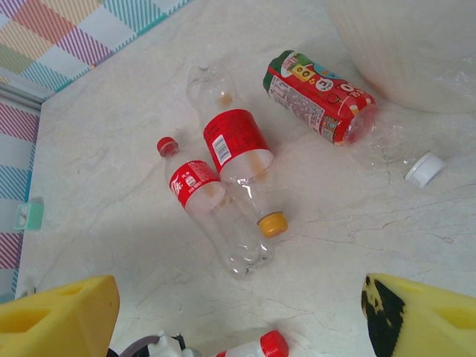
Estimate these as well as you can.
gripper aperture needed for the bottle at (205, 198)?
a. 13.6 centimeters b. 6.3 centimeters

b

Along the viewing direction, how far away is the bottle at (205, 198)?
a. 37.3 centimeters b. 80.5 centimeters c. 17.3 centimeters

a

